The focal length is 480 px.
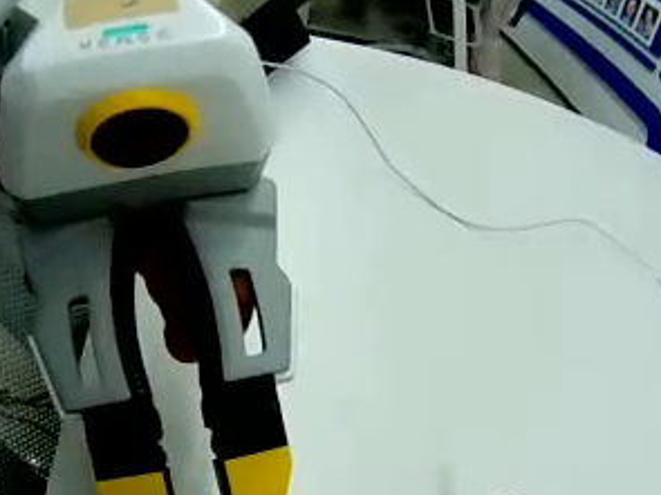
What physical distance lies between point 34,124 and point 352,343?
9.59 inches

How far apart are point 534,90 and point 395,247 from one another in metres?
3.206

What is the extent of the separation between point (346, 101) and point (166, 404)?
39.6cm

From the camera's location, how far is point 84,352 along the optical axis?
119 mm

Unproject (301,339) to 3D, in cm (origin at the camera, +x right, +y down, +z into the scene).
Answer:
(-1.7, 5.7, 28.9)

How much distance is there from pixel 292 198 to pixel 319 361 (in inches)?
5.85

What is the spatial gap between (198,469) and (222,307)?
0.128m

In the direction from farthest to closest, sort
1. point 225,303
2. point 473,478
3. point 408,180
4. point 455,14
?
point 455,14 > point 408,180 > point 473,478 > point 225,303

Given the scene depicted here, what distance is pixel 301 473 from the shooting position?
9.05 inches

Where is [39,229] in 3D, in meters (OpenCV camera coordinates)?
(-0.086, -0.007, 0.122)

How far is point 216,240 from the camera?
14.2 cm

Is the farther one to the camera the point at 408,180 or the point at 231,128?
the point at 408,180

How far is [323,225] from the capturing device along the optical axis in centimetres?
36.6

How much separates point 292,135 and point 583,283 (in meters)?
0.315

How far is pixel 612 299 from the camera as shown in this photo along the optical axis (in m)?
0.414

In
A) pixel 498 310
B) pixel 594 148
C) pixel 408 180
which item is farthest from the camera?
pixel 594 148

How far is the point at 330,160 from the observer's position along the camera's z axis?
1.413 feet

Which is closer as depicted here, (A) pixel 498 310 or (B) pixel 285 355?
(B) pixel 285 355

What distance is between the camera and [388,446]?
254mm

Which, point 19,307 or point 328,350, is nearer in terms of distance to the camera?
point 19,307

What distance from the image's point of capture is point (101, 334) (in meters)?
0.122

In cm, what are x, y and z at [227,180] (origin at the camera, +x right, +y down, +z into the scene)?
(-3.0, -2.0, 13.6)

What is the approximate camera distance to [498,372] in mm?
312
